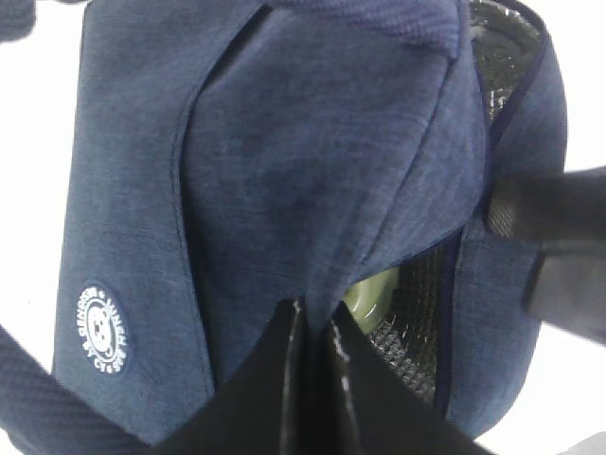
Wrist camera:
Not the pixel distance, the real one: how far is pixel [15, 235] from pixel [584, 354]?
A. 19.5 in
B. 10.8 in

A

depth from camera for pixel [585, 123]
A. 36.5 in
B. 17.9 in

B

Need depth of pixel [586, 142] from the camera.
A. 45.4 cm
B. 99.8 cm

A

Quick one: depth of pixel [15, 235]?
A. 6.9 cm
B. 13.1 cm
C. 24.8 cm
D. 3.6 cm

C

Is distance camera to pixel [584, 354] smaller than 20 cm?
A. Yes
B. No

B

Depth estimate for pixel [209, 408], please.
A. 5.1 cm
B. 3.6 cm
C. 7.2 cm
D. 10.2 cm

C

